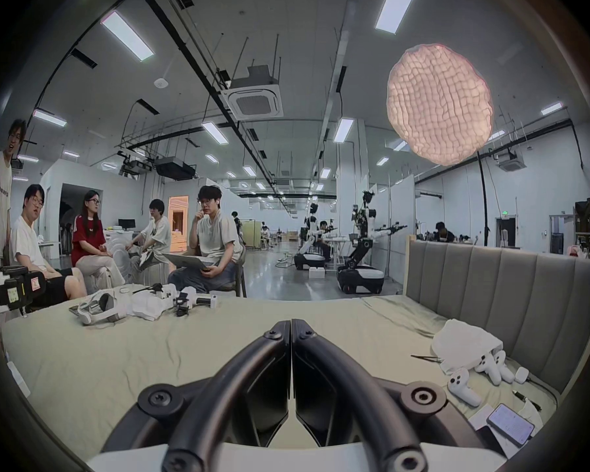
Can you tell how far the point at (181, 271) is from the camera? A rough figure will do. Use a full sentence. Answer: The estimated depth of the point at (181, 271) from the camera is 1.3 m.
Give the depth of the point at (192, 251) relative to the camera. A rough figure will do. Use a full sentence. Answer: The photo places the point at (192, 251) at a depth of 1.6 m.
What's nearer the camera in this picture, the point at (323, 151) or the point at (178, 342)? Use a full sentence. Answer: The point at (323, 151) and the point at (178, 342) differ in depth, and the closer of them is the point at (178, 342).
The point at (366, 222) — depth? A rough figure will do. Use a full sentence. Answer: The estimated depth of the point at (366, 222) from the camera is 2.6 m.
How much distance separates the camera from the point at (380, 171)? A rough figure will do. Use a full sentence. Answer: In camera coordinates, the point at (380, 171) has a depth of 6.8 m.
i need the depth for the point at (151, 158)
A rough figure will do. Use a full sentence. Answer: From where the picture was taken, the point at (151, 158) is about 5.4 m away.
